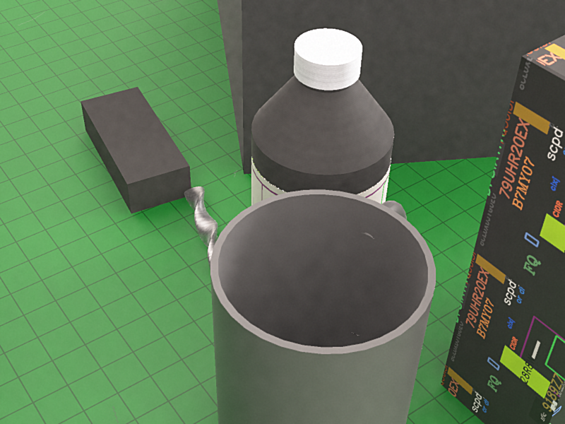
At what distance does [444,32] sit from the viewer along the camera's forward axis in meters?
0.49

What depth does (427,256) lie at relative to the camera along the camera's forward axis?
1.124 ft

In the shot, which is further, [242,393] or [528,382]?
[528,382]

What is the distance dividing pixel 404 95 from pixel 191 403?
0.746 feet

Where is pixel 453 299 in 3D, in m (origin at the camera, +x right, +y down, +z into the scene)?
(0.094, 0.048, 0.471)

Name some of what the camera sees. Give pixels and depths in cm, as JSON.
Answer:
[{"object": "block", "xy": [136, 149], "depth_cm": 52.4}]

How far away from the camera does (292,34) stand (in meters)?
0.48

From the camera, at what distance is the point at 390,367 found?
324mm

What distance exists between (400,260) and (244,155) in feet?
0.63

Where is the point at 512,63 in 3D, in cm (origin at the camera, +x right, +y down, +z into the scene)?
(13.9, -8.9, 51.5)

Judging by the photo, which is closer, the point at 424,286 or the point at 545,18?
the point at 424,286

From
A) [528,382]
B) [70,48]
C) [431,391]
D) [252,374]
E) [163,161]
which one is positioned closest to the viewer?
[252,374]

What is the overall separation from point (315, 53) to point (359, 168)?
5.6cm

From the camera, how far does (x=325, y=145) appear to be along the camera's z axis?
1.259 feet

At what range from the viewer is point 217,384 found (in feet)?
1.22

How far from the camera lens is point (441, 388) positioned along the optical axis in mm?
428

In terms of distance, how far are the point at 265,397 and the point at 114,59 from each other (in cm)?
37.7

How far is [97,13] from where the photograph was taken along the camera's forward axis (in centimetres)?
68.8
